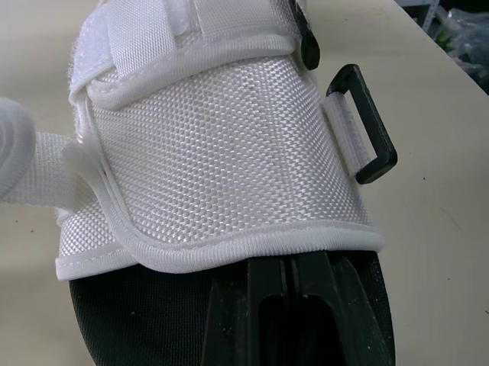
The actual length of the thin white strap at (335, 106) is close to 3 centimeters.
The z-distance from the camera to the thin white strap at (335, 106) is 10 centimeters.
